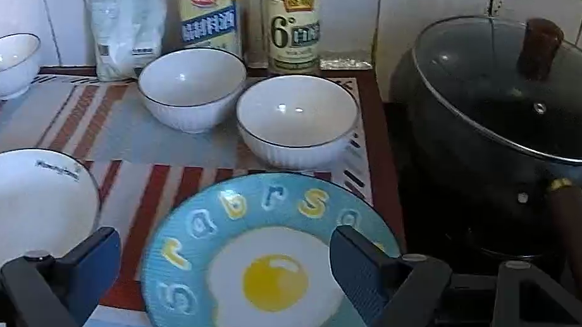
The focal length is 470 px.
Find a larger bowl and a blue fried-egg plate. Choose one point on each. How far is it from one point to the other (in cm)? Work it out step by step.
Larger bowl: at (295, 123), depth ≈ 48.4 cm
Blue fried-egg plate: at (239, 286), depth ≈ 35.8 cm
Difference across the image ≈ 14.4 cm
Depth difference = 48.4 − 35.8 = 12.6 cm
Straight-line distance = √(difference across the image² + depth difference²) = √(14.4² + 12.6²) = 19.1 cm
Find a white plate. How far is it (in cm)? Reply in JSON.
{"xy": [14, 203], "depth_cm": 44.6}
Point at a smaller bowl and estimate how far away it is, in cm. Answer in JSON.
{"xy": [190, 89], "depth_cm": 54.6}
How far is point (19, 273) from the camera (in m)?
0.086
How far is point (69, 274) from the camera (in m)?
0.102
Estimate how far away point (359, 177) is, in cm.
45.1
